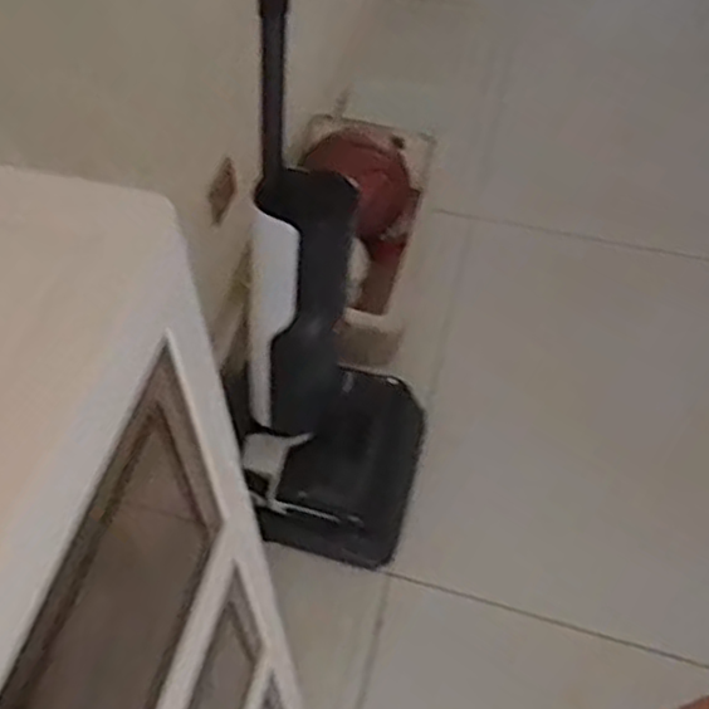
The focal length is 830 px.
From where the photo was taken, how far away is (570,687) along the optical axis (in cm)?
141.1

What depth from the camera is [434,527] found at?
59.23 inches

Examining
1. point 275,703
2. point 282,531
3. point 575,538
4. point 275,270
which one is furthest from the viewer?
point 575,538

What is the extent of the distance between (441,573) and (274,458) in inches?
13.37

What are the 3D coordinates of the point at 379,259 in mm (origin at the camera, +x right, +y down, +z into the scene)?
(54, -212, 1855)

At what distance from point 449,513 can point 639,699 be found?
38.6 centimetres

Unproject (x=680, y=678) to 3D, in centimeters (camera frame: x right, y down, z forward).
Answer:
(49.5, 48.6, 140.2)

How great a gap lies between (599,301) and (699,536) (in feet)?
1.829

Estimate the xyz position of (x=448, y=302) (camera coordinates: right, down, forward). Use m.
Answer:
(0.228, -0.131, 2.068)

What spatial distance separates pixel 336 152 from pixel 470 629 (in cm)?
95.5

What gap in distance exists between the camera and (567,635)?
4.713ft

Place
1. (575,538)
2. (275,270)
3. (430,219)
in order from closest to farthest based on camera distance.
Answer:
1. (275,270)
2. (575,538)
3. (430,219)

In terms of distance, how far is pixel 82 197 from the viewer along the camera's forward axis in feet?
1.133

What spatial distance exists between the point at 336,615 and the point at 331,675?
0.283ft

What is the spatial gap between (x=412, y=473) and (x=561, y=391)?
738 mm

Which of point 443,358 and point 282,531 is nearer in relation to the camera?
point 282,531

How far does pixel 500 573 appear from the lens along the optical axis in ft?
4.882

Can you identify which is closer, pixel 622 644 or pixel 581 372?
pixel 622 644

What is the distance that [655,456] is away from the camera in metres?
1.952

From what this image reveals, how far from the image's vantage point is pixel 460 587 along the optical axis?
1.456 m

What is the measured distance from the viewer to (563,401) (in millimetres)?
2111

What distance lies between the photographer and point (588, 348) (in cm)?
208.8

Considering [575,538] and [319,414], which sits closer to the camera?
[319,414]
